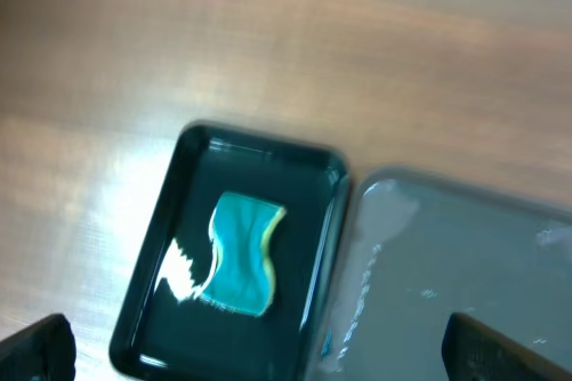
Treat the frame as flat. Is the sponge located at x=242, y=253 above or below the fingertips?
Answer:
above
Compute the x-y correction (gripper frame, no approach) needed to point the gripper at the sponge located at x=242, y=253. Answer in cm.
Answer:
left: 1.6, then down: 13.4
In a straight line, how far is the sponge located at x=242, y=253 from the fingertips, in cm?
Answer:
27.2
